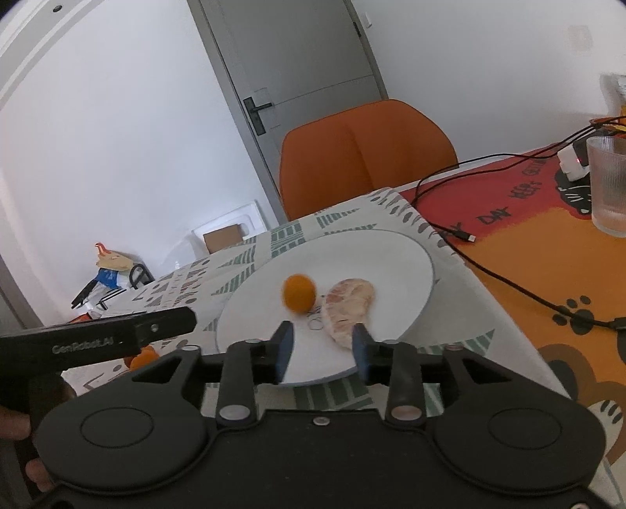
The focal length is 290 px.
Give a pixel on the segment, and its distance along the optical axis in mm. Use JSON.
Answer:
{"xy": [348, 305], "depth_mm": 252}

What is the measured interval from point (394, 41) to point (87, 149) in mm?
1934

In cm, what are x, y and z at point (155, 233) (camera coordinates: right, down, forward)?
(-108.4, -16.6, 168.9)

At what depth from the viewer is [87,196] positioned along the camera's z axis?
1.492 metres

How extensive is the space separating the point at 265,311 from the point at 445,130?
45.64 inches

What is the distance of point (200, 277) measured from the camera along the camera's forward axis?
0.470 m

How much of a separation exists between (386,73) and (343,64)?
0.248 metres

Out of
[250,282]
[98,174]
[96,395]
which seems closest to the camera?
[96,395]

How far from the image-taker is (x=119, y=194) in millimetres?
1537

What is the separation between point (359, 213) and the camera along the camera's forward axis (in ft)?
1.519

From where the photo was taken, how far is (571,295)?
0.182m

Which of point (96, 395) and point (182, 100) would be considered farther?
point (182, 100)

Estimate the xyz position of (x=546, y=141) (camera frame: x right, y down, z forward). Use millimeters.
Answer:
(590, -309, 550)

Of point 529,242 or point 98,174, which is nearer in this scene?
point 529,242

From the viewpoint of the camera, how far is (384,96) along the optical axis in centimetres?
149.1

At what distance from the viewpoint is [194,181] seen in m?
1.589

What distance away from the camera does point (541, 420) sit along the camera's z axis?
0.043 m

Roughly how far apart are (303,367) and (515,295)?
0.628ft

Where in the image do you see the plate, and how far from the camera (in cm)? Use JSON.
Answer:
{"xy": [399, 266], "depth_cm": 26.9}

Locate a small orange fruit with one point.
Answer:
(143, 358)
